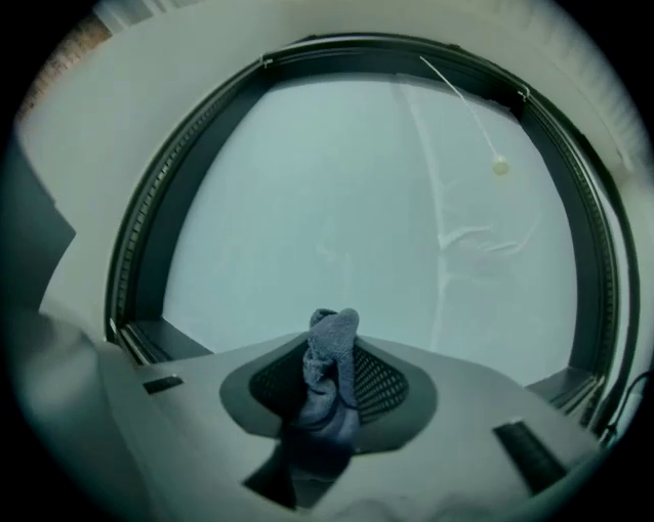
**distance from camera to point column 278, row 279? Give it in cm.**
16.9

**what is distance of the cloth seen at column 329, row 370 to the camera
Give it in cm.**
8.6

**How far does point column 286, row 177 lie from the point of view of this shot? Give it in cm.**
20.0

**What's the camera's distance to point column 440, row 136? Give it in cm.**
17.8

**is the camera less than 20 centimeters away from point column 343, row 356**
yep

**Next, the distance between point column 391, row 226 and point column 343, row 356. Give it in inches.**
5.4

